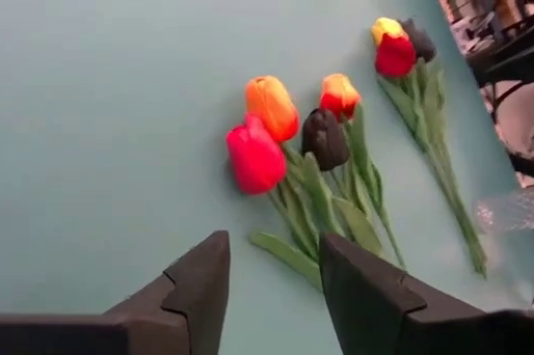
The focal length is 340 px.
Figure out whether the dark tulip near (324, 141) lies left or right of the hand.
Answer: Right.
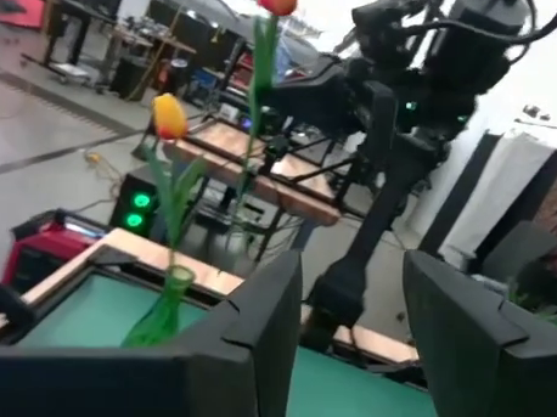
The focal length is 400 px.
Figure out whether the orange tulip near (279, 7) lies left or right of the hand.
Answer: Left.
